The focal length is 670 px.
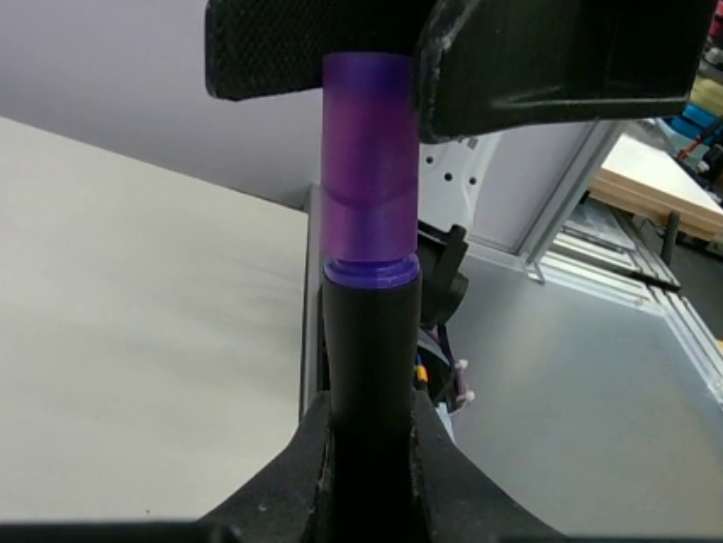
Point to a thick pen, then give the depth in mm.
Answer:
(370, 372), 108 mm

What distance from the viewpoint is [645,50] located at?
0.13 m

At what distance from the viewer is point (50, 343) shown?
468 mm

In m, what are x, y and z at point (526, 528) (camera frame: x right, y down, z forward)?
(0.019, 0.029, 0.074)

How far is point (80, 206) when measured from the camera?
612mm

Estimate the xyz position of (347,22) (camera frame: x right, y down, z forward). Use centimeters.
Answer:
(-0.2, -4.0, 11.0)

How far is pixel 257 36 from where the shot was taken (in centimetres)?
9.6

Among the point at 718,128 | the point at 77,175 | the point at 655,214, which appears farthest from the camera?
the point at 718,128

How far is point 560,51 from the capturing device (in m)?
0.10

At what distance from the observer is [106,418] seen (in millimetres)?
435

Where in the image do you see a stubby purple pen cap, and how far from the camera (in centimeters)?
[370,160], 10.1 centimeters

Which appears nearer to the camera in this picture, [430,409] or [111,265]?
[430,409]

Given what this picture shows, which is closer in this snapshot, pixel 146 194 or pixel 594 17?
pixel 594 17

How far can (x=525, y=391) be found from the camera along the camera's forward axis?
0.63 m

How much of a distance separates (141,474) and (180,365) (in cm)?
10.5

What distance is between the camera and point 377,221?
4.04 inches

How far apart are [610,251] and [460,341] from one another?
1.479ft

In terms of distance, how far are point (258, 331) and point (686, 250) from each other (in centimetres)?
365.1

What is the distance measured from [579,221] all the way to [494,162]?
30.9 cm
